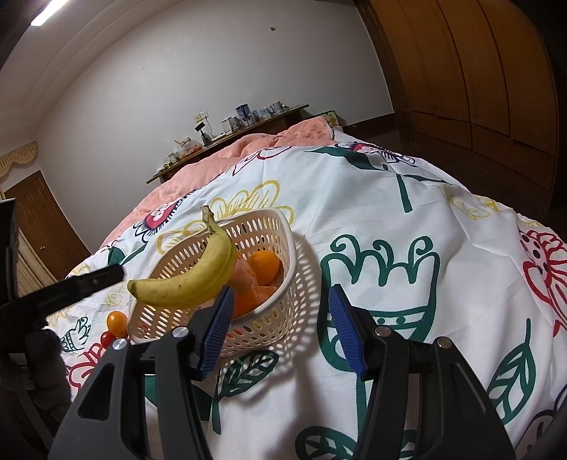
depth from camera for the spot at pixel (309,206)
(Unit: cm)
Its depth is about 25.5 cm.
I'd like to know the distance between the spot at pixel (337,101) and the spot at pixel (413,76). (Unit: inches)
About 52.2 in.
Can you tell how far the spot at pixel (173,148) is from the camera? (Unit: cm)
240.9 cm from the camera.
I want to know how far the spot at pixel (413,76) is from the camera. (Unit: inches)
49.3 in or so.
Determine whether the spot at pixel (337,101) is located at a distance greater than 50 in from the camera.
yep
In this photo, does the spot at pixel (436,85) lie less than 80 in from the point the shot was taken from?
yep
